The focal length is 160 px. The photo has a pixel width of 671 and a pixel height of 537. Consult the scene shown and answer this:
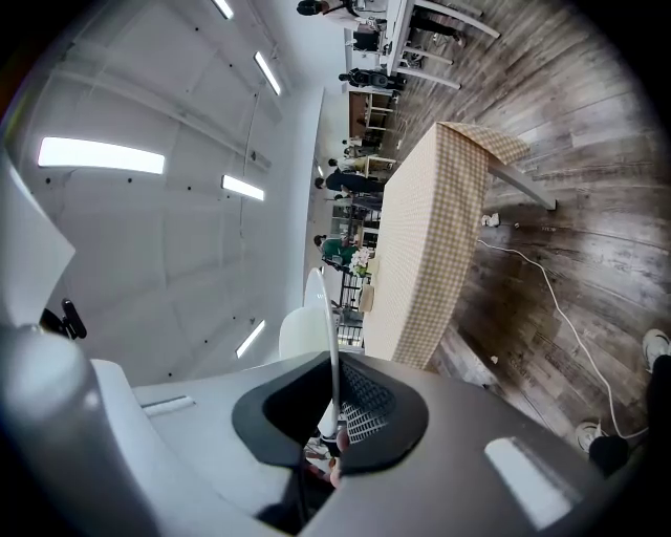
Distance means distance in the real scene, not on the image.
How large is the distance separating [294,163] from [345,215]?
2461 millimetres

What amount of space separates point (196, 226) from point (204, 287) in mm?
1239

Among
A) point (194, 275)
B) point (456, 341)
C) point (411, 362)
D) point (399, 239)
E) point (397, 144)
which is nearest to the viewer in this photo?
point (411, 362)

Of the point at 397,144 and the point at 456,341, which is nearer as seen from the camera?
the point at 456,341

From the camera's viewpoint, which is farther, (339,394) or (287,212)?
(287,212)

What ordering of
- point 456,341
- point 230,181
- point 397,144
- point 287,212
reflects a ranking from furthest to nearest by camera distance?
1. point 287,212
2. point 397,144
3. point 230,181
4. point 456,341

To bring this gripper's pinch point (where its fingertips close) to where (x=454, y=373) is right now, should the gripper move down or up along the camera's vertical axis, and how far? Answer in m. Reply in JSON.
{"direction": "down", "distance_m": 0.734}

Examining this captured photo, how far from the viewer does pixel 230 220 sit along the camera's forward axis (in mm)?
3100

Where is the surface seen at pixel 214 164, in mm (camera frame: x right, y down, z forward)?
(-2282, -2060, 2194)

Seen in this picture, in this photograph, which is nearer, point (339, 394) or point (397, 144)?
point (339, 394)

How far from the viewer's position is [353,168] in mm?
3638

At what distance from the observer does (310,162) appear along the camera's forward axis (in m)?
3.650

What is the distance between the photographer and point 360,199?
3.340 metres

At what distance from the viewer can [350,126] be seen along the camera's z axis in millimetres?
3941

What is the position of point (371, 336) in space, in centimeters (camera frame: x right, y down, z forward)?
(22.7, 39.7, 95.5)

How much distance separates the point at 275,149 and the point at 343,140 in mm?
2408

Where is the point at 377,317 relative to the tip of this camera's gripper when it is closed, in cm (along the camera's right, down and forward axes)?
(24.8, 19.7, 76.9)

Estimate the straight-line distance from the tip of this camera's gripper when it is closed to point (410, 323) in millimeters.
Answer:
482

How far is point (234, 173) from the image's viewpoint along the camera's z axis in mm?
2771

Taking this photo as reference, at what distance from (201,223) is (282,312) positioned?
11.051ft

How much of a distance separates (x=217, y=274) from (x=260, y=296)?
1.815 m

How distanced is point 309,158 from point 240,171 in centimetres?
178.0

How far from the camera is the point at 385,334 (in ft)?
2.246

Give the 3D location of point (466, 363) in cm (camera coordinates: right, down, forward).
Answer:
(94.2, 65.0, 86.4)

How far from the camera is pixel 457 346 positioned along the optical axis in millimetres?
1003

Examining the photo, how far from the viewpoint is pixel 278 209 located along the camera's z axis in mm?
4016

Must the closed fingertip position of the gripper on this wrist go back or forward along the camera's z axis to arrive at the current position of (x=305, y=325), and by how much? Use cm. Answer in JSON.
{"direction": "forward", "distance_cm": 2.4}
